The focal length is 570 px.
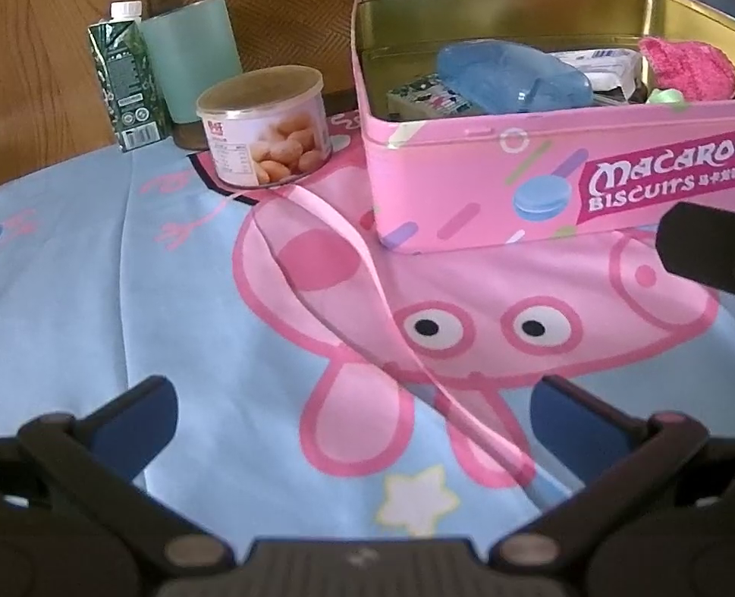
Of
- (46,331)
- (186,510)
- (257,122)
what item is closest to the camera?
(186,510)

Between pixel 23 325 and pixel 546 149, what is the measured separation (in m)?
0.288

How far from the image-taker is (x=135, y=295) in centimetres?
28.2

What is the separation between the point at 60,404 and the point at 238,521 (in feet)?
0.359

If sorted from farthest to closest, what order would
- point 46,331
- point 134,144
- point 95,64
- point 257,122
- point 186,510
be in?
point 134,144 > point 95,64 > point 257,122 > point 46,331 > point 186,510

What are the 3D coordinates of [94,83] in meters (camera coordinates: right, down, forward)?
(-0.273, -0.209, 0.485)

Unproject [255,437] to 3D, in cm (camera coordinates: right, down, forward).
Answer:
(-4.2, 5.3, 20.7)

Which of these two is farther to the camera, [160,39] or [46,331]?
[160,39]

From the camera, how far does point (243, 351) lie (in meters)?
0.239

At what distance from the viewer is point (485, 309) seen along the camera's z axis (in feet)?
0.797

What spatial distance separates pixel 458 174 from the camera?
24.9cm

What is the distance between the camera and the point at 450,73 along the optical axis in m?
0.321

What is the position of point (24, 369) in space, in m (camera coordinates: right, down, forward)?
(-0.173, 0.040, 0.246)

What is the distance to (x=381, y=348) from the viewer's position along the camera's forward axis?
0.231 metres

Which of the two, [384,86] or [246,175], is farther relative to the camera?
[384,86]

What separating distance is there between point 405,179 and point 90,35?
13.47 inches

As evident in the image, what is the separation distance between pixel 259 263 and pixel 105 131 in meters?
0.344

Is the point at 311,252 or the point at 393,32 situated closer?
the point at 311,252

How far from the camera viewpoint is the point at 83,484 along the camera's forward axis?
0.072 meters

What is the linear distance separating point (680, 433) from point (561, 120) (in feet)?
0.598

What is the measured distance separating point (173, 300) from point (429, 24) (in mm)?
364

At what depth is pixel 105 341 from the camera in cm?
25.7

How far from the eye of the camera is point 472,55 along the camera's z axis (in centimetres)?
31.9
